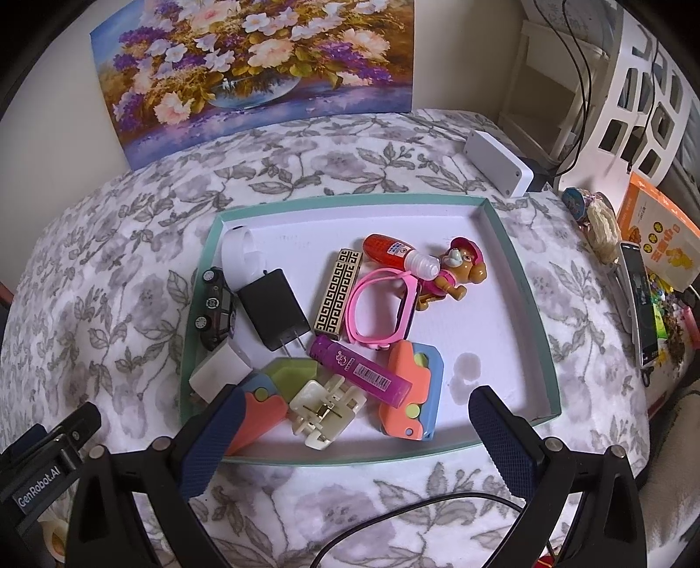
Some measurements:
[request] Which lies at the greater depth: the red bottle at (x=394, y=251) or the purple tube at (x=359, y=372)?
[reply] red bottle
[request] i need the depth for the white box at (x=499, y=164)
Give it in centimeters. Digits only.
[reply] 28.5
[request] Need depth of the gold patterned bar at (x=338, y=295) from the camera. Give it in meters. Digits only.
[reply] 0.214
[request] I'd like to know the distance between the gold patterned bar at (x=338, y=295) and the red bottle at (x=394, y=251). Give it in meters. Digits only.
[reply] 0.057
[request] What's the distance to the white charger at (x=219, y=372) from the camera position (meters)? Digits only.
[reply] 0.164
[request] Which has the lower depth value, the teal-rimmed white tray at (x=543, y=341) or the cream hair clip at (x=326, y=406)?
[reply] cream hair clip
